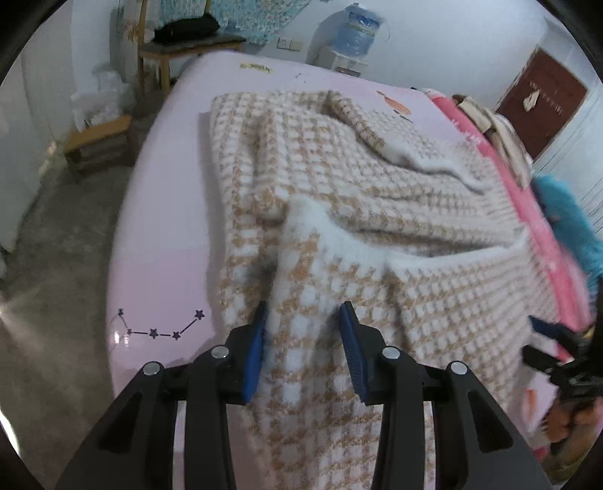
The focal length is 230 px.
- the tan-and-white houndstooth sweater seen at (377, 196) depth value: 15.2 cm
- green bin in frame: no
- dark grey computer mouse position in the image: not found
